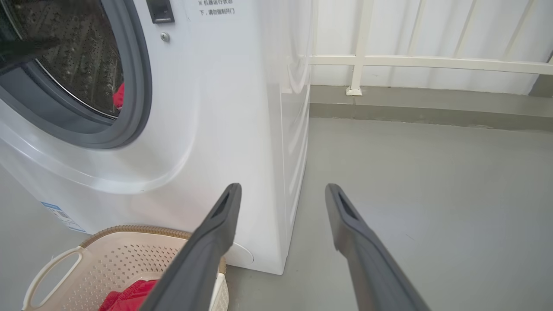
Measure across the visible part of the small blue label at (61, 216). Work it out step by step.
Actual span ≈ 10.7 cm
Edge pixels: (47, 203), (79, 231)
Span in pixels = √((79 - 47)² + (231 - 203)²) = 43 px
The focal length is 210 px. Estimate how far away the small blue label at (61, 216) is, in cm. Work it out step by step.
Depth = focal length × actual span / span in pixels = 210 × 10.7 / 43 = 52.3 cm
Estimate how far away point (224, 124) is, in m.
0.23
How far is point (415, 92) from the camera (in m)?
1.05
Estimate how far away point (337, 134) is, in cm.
92.1
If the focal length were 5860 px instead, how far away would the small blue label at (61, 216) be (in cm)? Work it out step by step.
Depth = focal length × actual span / span in pixels = 5860 × 10.7 / 43 = 1458.2 cm
